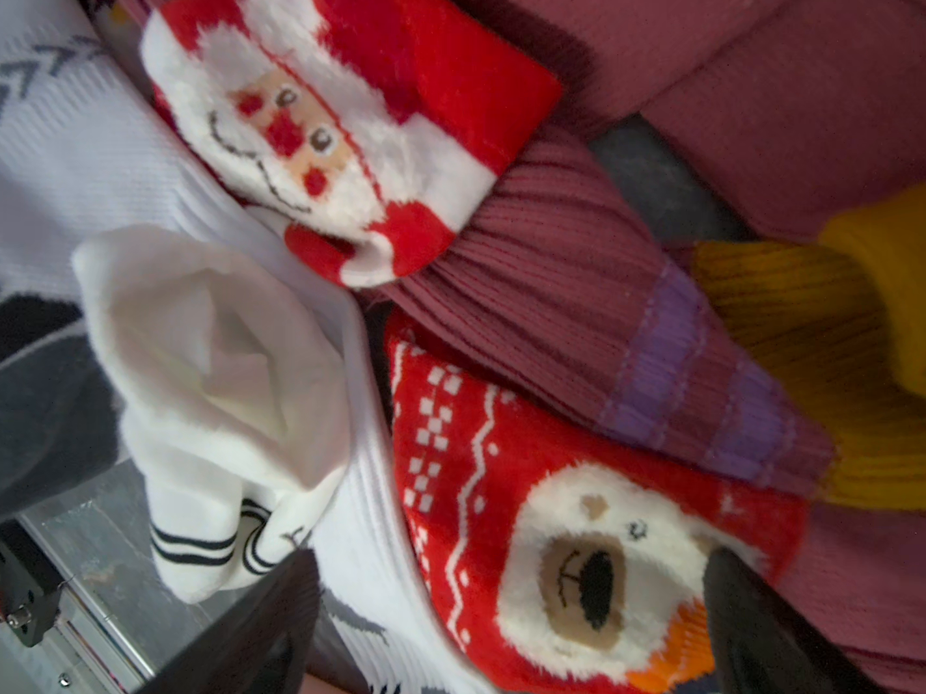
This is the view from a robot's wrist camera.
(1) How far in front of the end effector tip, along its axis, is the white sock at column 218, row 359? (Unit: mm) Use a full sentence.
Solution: The white sock at column 218, row 359 lies ahead of the gripper tips, along the gripper axis, by 19 mm.
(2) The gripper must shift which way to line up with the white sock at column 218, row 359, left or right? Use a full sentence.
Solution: Aligning the TCP with the white sock at column 218, row 359 requires a shift to the left.
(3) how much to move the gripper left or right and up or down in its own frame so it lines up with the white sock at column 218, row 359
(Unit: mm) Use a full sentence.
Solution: To line the gripper up with the white sock at column 218, row 359 in its own frame, it should move 63 mm to the left and 41 mm up.
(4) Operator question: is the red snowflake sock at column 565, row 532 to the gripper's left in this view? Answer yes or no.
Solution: no
